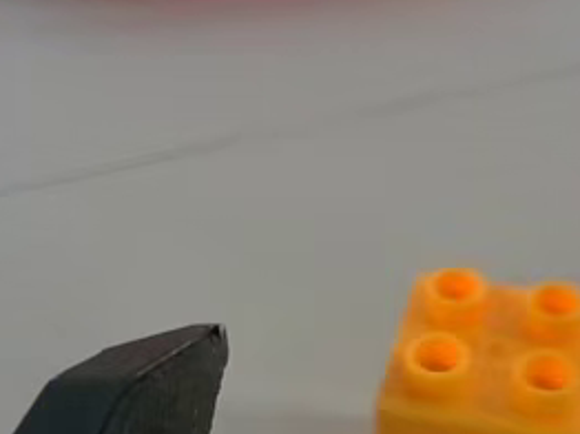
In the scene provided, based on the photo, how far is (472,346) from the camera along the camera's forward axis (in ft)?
0.464

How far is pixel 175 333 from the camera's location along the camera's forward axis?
9.8cm

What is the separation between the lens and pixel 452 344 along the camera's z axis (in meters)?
0.138

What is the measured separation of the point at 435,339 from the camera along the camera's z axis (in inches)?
5.46
